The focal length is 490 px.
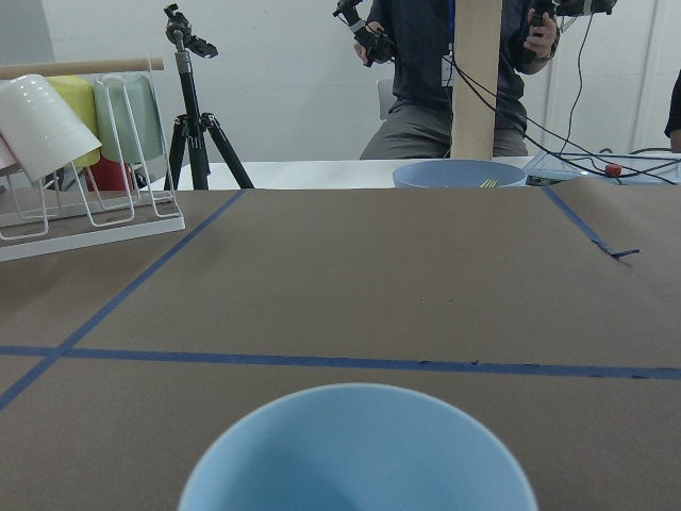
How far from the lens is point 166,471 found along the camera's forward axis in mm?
227

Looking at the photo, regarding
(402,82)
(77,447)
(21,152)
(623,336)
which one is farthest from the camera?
(402,82)

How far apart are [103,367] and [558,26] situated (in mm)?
1379

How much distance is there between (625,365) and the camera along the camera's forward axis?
28.3cm

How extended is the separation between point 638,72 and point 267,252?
8.267ft

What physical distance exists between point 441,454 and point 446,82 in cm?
150.1

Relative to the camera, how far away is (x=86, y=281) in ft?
1.397

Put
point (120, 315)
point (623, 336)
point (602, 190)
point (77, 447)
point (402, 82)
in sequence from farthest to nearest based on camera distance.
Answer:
point (402, 82)
point (602, 190)
point (120, 315)
point (623, 336)
point (77, 447)

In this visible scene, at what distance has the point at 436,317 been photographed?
344mm

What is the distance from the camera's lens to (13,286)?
0.424 m

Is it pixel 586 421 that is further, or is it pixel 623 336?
pixel 623 336

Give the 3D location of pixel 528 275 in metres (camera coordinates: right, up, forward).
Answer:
(0.151, -0.014, 0.399)

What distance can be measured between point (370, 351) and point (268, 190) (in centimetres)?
42.0

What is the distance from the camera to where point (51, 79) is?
0.490 metres

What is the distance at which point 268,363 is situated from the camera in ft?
0.990

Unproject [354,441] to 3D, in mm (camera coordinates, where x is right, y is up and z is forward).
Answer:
(4, -53, 143)

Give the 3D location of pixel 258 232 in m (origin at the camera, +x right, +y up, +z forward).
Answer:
(-0.088, 0.027, 0.525)

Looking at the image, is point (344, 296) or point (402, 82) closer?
point (344, 296)

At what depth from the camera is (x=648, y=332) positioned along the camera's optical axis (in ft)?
1.026

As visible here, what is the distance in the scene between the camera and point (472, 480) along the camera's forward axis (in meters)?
0.125

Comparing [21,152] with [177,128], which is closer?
[21,152]

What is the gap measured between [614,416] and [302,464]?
0.593 feet

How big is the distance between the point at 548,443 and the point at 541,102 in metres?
2.511
